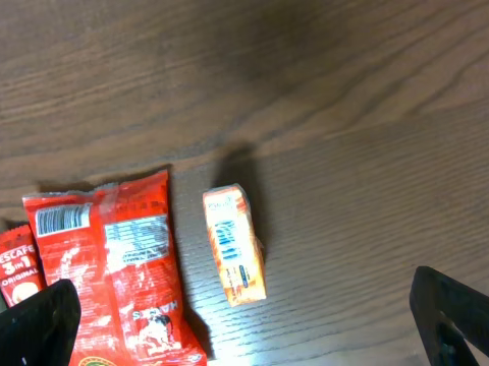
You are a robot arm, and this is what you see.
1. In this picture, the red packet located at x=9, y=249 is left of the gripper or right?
left
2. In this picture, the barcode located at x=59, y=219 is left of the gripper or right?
left
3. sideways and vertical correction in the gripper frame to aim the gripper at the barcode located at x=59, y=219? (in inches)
5.0 left, 2.0 down
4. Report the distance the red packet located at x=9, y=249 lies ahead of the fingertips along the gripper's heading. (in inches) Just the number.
5.2
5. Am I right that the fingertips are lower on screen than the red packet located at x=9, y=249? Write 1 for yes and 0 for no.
1
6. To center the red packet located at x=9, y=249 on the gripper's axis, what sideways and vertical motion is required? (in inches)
6.8 left, 3.1 down
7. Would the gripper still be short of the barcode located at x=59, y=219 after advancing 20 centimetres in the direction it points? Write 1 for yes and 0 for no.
0
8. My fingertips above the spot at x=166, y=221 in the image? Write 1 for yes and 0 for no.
0
